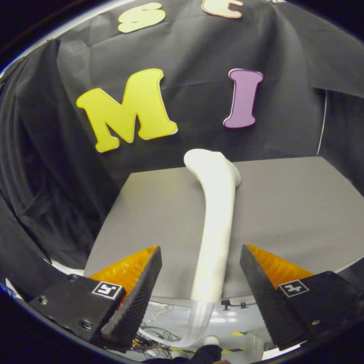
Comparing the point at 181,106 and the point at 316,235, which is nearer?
the point at 316,235

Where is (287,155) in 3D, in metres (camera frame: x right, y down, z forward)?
(0.488, -0.150, 0.654)

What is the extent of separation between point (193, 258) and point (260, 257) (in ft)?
0.388

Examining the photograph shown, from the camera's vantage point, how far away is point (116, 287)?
0.217 ft

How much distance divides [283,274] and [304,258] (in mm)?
137

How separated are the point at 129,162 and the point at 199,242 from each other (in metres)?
0.544

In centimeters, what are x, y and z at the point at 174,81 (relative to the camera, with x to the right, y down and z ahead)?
(-3.7, -39.2, 46.3)

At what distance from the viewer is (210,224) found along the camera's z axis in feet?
0.640

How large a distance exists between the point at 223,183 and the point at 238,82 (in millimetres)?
499

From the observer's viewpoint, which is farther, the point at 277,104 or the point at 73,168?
the point at 277,104

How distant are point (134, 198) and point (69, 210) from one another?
140mm

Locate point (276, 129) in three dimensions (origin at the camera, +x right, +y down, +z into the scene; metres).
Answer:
(0.397, -0.268, 0.592)

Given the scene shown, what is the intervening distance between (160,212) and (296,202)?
0.248 meters

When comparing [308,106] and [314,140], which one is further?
[314,140]

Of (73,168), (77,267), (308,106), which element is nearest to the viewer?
(73,168)

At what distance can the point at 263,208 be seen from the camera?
0.251 m

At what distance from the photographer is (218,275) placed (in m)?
0.144

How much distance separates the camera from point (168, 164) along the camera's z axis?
0.694 m

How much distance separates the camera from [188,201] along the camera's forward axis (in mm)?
302

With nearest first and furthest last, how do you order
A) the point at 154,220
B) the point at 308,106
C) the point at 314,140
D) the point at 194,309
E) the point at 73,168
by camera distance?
1. the point at 194,309
2. the point at 73,168
3. the point at 154,220
4. the point at 308,106
5. the point at 314,140

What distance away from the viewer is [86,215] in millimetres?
259

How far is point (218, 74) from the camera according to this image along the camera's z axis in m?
0.452

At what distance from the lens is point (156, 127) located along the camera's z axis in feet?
1.866
